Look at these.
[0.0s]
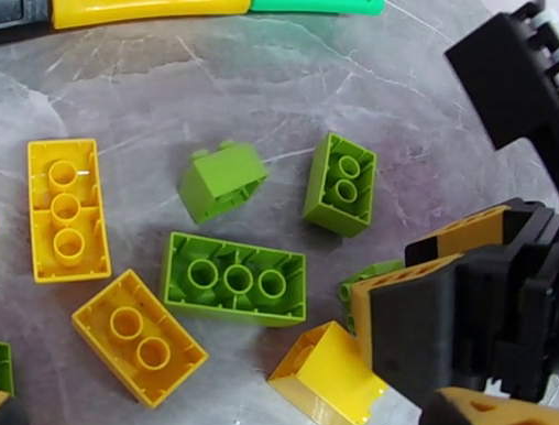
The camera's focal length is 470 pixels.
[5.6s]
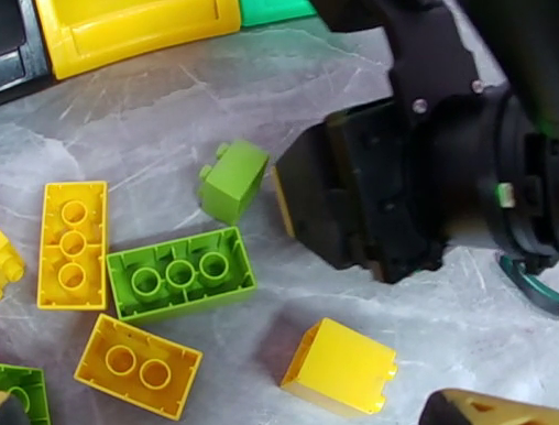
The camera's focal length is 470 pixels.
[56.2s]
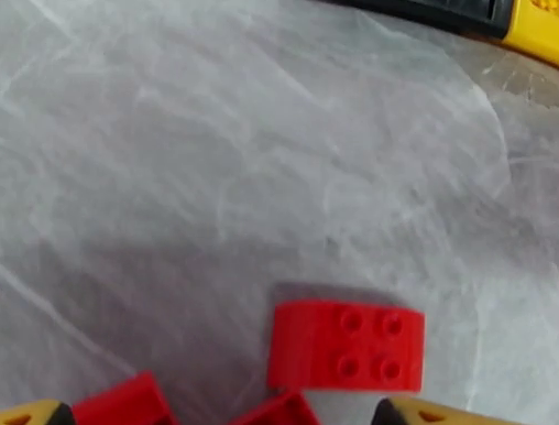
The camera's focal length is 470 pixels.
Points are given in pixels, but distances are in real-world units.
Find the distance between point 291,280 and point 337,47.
129 mm
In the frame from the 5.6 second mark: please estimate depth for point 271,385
211 mm
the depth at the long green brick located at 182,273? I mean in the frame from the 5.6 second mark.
213 mm
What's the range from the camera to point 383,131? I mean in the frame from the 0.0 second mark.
310 mm
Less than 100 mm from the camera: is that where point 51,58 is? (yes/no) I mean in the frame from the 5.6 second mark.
no
